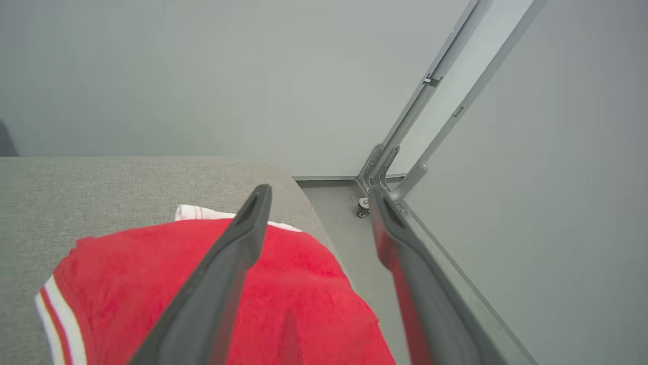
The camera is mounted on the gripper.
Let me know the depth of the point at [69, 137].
approx. 19.0 inches
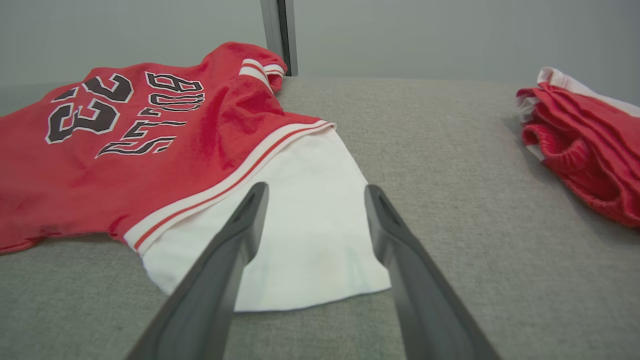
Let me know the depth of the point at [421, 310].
approx. 2.5 inches
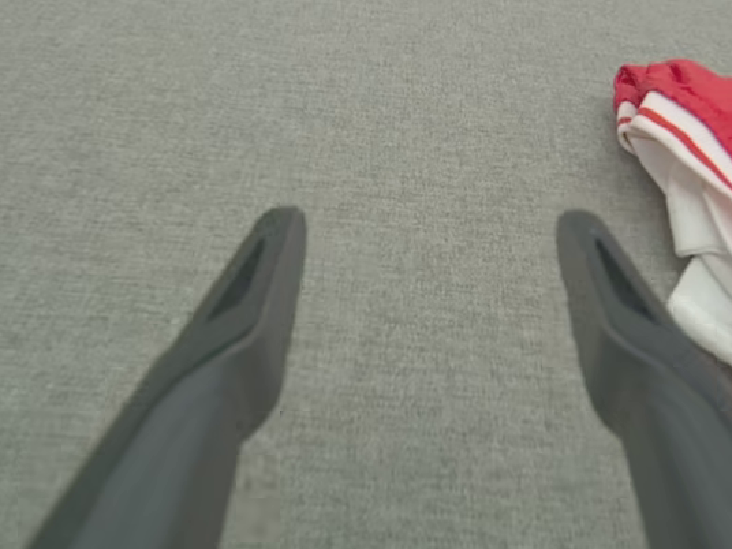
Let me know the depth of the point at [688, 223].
approx. 7.2 inches
